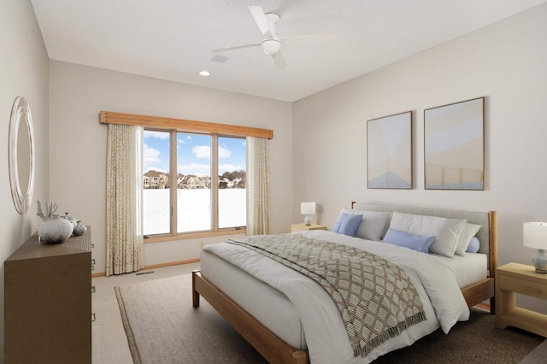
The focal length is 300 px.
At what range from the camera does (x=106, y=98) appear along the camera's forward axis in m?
4.49

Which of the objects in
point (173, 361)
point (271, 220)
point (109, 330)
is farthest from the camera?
point (271, 220)

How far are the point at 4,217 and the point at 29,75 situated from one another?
154cm

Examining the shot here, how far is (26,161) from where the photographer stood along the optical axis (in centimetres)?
259

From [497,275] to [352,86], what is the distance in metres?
3.25

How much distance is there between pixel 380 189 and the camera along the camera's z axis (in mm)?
4410

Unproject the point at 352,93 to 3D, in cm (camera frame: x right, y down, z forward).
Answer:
(126, -141, 486)

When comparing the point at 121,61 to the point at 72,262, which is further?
the point at 121,61

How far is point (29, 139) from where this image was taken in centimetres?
271

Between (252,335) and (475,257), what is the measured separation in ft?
7.64

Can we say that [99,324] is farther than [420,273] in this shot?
Yes

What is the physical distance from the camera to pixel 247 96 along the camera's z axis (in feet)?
18.9

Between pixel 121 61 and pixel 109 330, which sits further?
pixel 121 61

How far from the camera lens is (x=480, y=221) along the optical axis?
3176mm

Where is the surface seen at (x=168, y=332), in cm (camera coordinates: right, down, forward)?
(-94, 136, 274)

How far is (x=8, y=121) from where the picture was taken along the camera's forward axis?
79.7 inches

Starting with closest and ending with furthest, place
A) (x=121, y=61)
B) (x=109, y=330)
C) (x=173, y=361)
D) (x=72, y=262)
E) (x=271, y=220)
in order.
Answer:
(x=72, y=262), (x=173, y=361), (x=109, y=330), (x=121, y=61), (x=271, y=220)

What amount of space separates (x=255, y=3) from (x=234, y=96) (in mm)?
2866

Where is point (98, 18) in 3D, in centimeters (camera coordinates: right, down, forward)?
(-178, -167, 310)

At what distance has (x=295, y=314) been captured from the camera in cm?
182

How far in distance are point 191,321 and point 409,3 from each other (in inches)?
144

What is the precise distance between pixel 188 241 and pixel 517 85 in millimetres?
4866

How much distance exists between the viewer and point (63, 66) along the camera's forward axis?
421 centimetres
